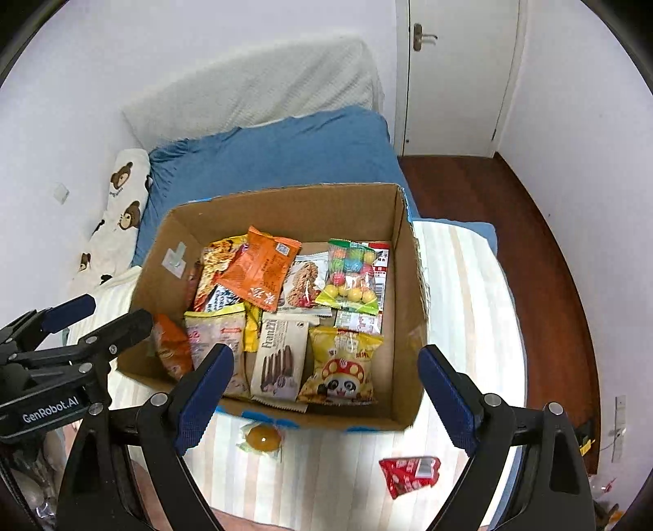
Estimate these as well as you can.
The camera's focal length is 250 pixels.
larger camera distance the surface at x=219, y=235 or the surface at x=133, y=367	The surface at x=219, y=235
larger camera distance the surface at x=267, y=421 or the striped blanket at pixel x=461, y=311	The striped blanket at pixel x=461, y=311
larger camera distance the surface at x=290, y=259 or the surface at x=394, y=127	The surface at x=394, y=127
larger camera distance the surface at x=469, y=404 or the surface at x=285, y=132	The surface at x=285, y=132
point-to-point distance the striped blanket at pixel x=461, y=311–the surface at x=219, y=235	369 millimeters
